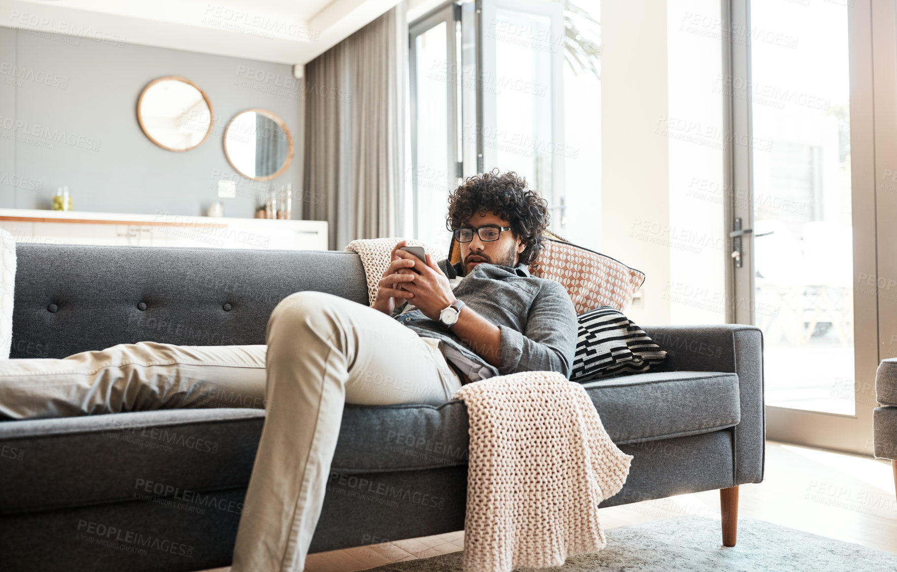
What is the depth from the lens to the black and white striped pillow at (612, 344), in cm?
180.7
